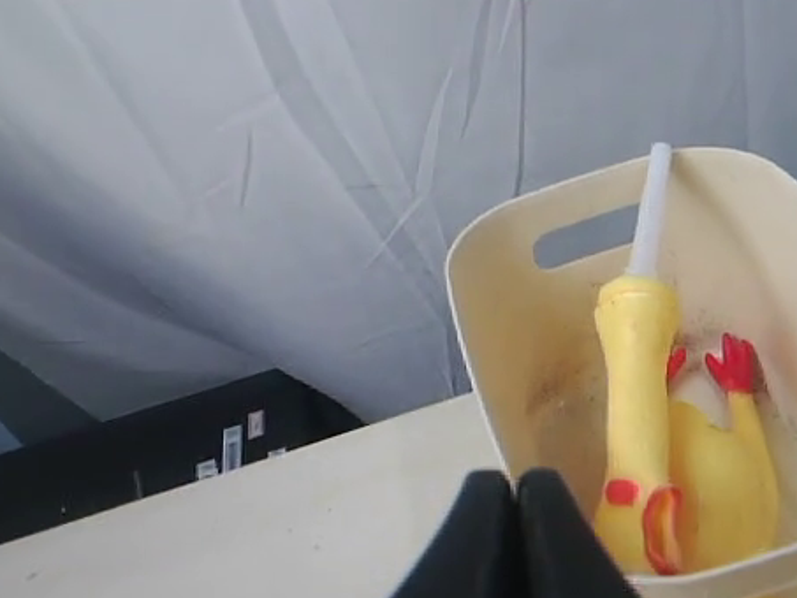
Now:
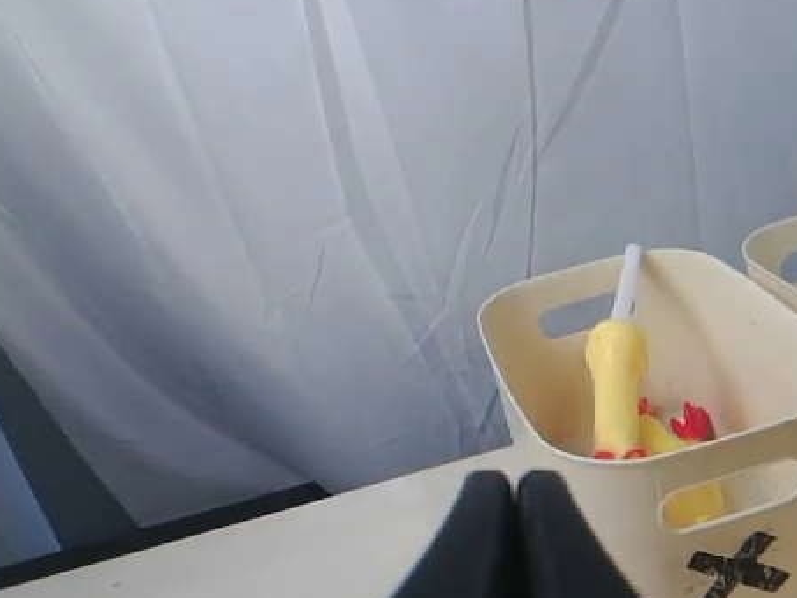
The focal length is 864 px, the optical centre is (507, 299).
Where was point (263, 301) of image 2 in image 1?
[185, 200]
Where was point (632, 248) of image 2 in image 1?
[660, 150]
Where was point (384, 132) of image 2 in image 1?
out of view
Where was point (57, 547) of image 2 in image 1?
[18, 444]
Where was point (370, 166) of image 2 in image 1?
[300, 21]
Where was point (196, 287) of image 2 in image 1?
[96, 186]
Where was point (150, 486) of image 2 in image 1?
[102, 384]
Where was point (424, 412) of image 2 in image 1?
[403, 314]
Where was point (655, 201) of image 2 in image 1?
[687, 48]
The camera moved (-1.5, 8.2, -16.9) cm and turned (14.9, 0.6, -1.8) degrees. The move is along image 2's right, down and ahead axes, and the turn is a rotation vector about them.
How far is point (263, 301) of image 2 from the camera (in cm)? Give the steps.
Match in image 1: (185, 200)
Lens distortion: small
Without the rotation = (185, 200) rotated by (-14.9, -0.6, 1.8) degrees = (173, 416)
Disparity in y = 416 - 301 = 115 px
Pixels from centre = 416 - 299 = 117 px
Depth = (focal length × move down - pixels from centre × move ahead) / disparity = (864 × 8.2 - 117 × (-16.9)) / 115 = (7084.8 - (-1977.3)) / 115 = 9062.1 / 115 = 78.8 cm
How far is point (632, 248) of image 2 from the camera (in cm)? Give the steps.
Match in image 1: (660, 150)
Lens distortion: small
Without the rotation = (660, 150) rotated by (-14.9, -0.6, 1.8) degrees = (650, 381)
Disparity in y = 381 - 248 = 133 px
Pixels from centre = 381 - 299 = 82 px
Depth = (focal length × move down - pixels from centre × move ahead) / disparity = (864 × 8.2 - 82 × (-16.9)) / 133 = (7084.8 - (-1385.8)) / 133 = 8470.6 / 133 = 63.7 cm
